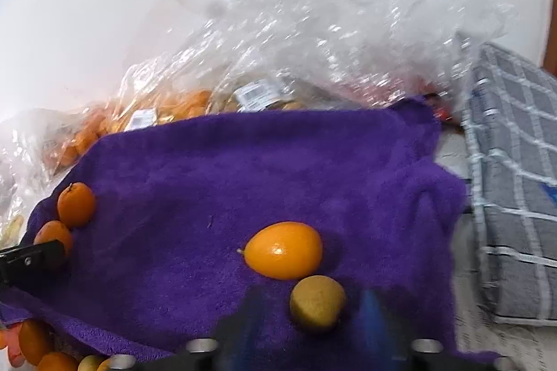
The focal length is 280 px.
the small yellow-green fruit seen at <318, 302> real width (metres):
0.025
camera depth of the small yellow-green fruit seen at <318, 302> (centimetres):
12.3
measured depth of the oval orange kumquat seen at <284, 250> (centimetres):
13.8
